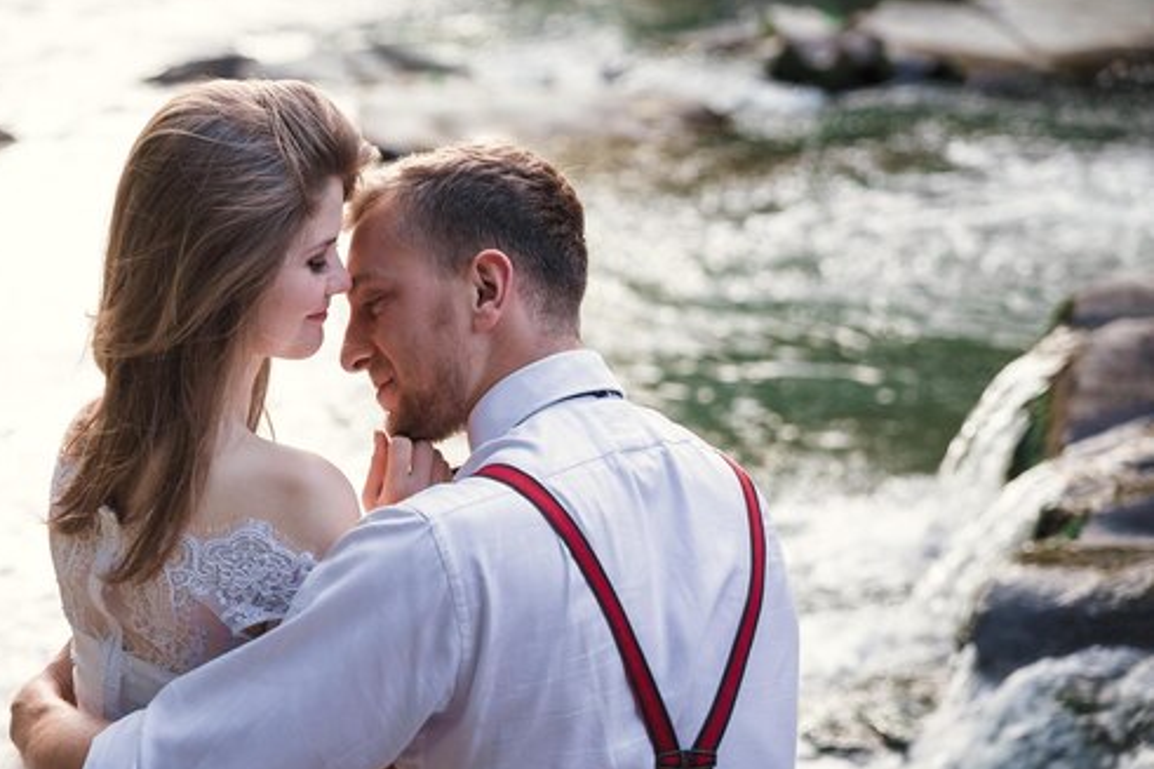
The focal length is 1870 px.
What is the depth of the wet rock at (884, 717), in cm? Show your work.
Edges: (802, 737), (947, 673)
True span ≈ 35.5 cm
Span in the image = √((947 - 802)² + (737 - 673)²) = 158 px
Distance from the camera = focal length · true span / span in the image = 1870 · 35.5 / 158 = 420.2 cm
